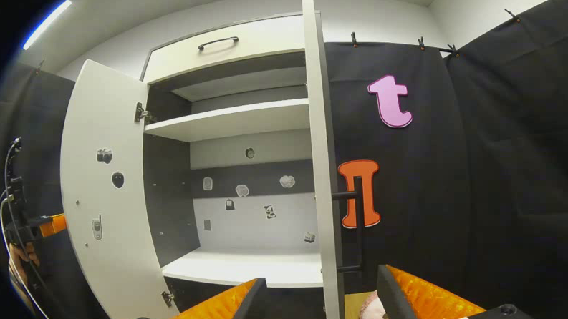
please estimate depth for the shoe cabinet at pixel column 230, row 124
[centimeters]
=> Close to 54.5 cm.
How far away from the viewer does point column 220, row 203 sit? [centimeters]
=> It's 69.1 cm away.
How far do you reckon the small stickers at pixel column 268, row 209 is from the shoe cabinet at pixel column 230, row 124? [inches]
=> I get 11.8 in.
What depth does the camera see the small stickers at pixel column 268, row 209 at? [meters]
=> 0.663 m.
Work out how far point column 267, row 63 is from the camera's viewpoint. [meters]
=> Somewhere near 0.495 m.
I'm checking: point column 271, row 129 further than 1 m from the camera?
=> no
